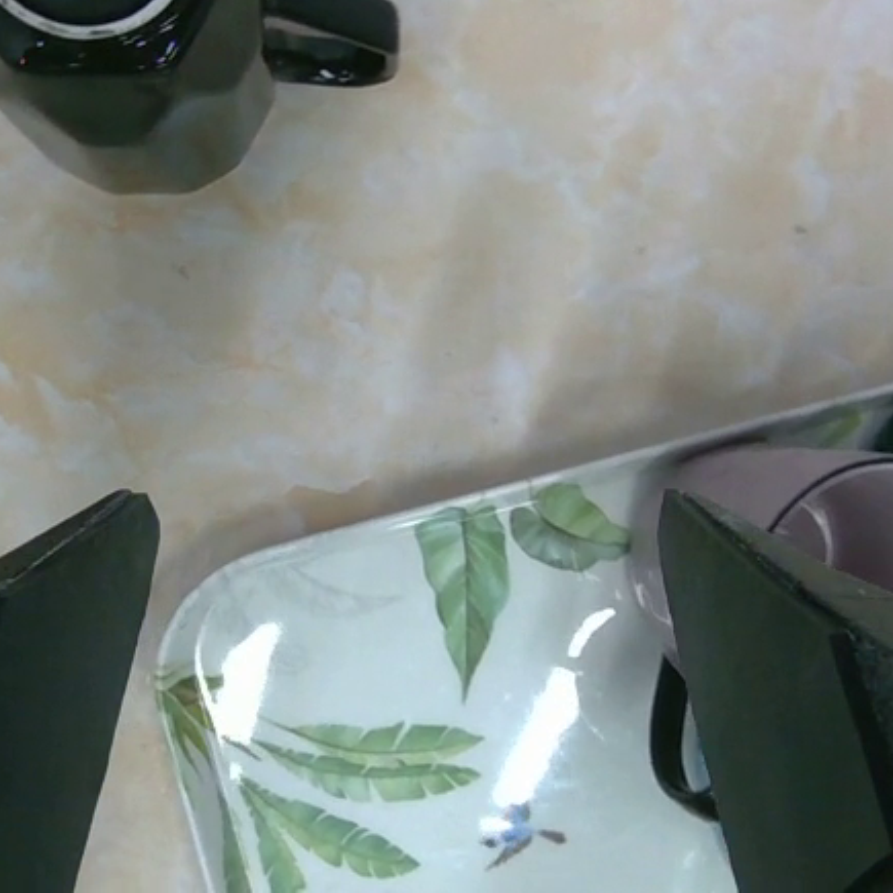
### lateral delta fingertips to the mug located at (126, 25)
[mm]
About 57 mm left.

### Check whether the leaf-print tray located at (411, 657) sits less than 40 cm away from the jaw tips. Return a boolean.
True

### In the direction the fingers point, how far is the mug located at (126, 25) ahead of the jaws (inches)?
It's 3.7 in.

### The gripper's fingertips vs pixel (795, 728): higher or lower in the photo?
In the photo, the gripper's fingertips appear higher than pixel (795, 728).

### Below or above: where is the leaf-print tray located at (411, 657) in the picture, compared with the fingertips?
The leaf-print tray located at (411, 657) appears below the fingertips in the picture.

